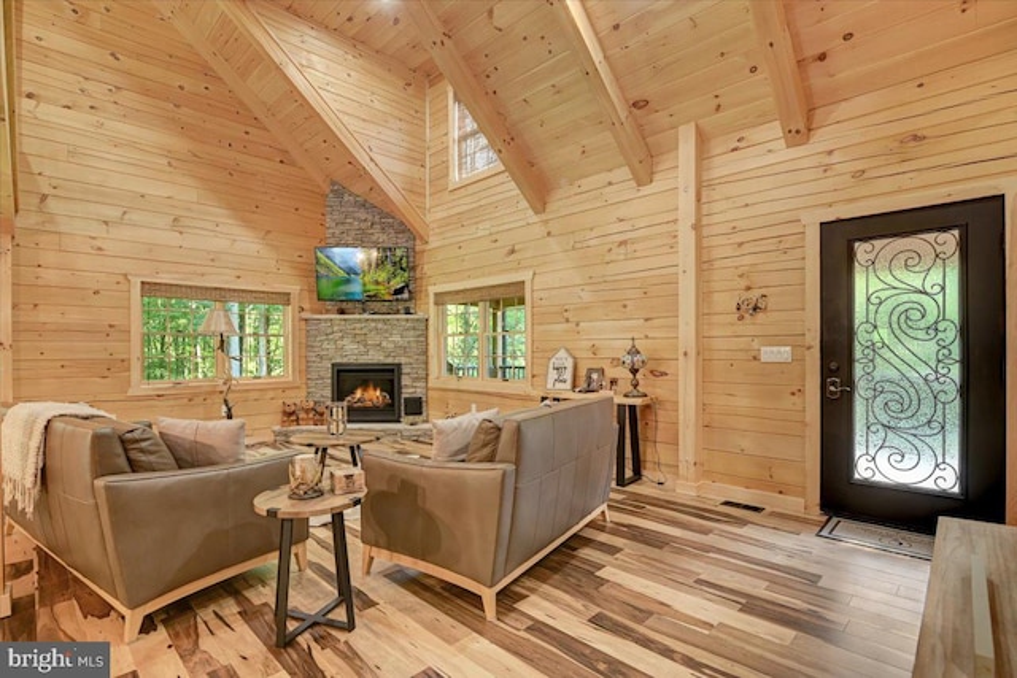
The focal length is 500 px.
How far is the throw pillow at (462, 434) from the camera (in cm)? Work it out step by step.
Opposite edges: (431, 427), (498, 412)
Real size ≈ 35.2 cm
Size in pixels = √((498 − 431)² + (427 − 412)²) = 69 px
Depth = focal length × real size / size in pixels = 500 × 35.2 / 69 = 255.1 cm
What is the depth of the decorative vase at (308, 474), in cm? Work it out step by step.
Opposite edges: (306, 453), (306, 499)
Real size ≈ 19.4 cm
Size in pixels = 499 − 453 = 46 px
Depth = focal length × real size / size in pixels = 500 × 19.4 / 46 = 210.9 cm
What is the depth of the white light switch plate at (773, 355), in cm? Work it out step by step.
Opposite edges: (759, 354), (792, 354)
Real size ≈ 24.7 cm
Size in pixels = 792 − 759 = 33 px
Depth = focal length × real size / size in pixels = 500 × 24.7 / 33 = 374.2 cm
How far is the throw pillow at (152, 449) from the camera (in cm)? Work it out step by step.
Opposite edges: (135, 425), (158, 472)
Real size ≈ 23.4 cm
Size in pixels = √((158 − 135)² + (472 − 425)²) = 52 px
Depth = focal length × real size / size in pixels = 500 × 23.4 / 52 = 225.0 cm
